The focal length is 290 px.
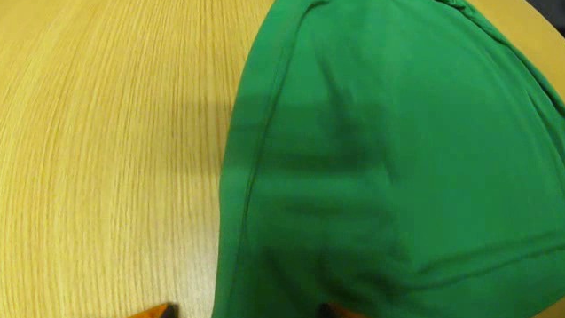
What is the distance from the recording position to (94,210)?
0.130 m

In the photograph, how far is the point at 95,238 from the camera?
4.91 inches

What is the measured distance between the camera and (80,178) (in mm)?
136

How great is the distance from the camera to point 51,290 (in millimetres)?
107

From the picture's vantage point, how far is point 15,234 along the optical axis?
114 millimetres

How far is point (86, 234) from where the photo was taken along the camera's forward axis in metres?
0.125
